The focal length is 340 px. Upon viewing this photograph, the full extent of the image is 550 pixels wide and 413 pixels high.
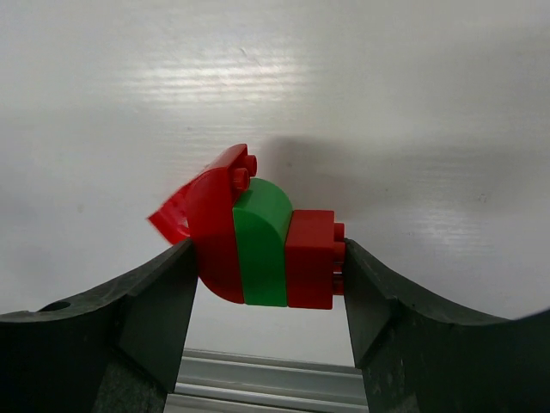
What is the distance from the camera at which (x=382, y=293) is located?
8.7cm

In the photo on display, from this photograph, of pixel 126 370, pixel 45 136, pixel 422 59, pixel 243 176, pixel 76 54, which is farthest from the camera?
pixel 45 136

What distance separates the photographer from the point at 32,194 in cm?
22.7

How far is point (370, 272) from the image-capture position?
0.338 ft

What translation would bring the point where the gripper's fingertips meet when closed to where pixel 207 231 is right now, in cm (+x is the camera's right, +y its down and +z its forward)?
(-2.3, -0.8, -1.8)

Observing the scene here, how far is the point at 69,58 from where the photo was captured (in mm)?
190

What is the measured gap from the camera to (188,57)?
177 millimetres

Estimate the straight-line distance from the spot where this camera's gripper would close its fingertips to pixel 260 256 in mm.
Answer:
17

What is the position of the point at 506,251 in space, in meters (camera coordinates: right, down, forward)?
(0.118, 0.025, 0.176)

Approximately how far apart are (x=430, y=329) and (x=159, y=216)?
0.167m

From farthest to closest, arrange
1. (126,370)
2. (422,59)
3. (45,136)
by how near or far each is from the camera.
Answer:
(45,136)
(422,59)
(126,370)

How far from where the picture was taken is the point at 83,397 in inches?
2.64

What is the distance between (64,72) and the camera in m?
0.194

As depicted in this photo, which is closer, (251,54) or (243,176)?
(243,176)

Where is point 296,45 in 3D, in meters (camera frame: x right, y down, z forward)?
(0.007, -0.078, 0.165)

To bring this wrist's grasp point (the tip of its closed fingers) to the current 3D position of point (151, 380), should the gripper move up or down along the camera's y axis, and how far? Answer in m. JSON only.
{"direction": "down", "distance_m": 0.031}

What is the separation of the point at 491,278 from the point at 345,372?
0.365 feet

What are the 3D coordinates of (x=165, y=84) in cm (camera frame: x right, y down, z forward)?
(-6.4, -6.5, 18.4)

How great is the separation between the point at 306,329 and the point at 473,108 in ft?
0.521

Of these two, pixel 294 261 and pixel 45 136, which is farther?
pixel 45 136

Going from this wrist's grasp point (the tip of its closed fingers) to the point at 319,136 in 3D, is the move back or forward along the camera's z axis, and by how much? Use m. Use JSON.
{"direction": "forward", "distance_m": 0.027}

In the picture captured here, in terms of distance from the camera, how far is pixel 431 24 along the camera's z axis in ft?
0.494

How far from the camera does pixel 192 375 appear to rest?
0.259 metres

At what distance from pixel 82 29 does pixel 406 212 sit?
0.666ft

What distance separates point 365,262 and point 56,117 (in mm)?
203

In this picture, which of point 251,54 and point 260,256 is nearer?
point 260,256

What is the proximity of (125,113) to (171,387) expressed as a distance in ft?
0.495
